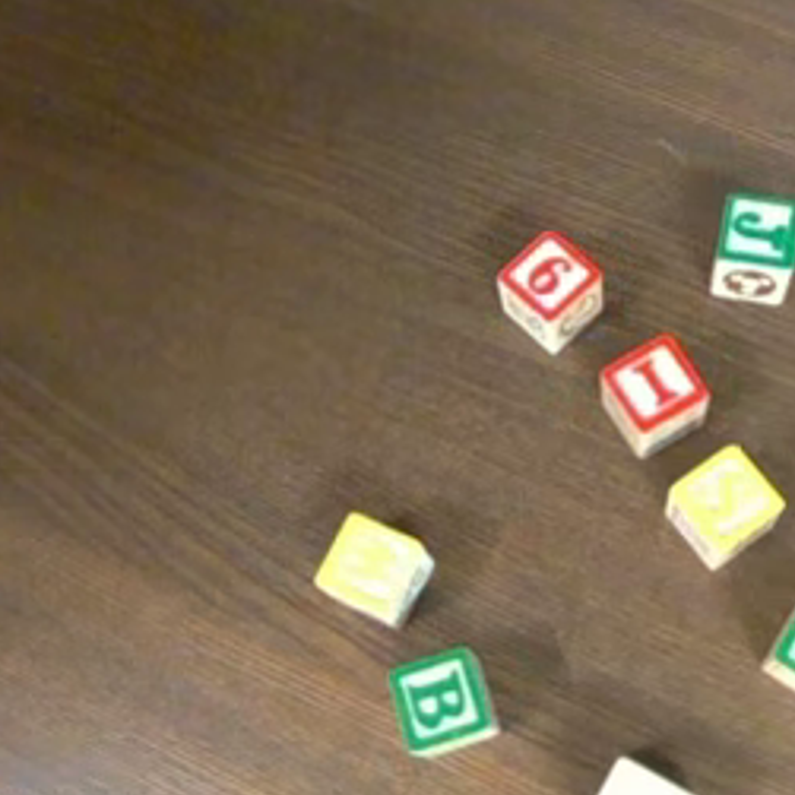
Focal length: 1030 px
<question>If the screen darkens row by row starting at the bottom, which of the pale yellow cube at pixel (x=378, y=571) or the red-edged block at pixel (x=650, y=384) goes dark first?
a: the red-edged block
b: the pale yellow cube</question>
<answer>b</answer>
<question>Would the left-right distance between the red-edged block at pixel (x=650, y=384) and the pale yellow cube at pixel (x=378, y=571) start shrinking if the red-edged block at pixel (x=650, y=384) rolled toward the left of the picture?
a: yes
b: no</question>
<answer>a</answer>
<question>If this photo were flipped upside down, would the green-lettered block at pixel (x=441, y=685) appear above the red-edged block at pixel (x=650, y=384)?
a: no
b: yes</question>
<answer>b</answer>
<question>Seen by the camera, which item is not farther right, the pale yellow cube at pixel (x=378, y=571) or the red-edged block at pixel (x=650, y=384)?
a: the red-edged block
b: the pale yellow cube</question>
<answer>b</answer>
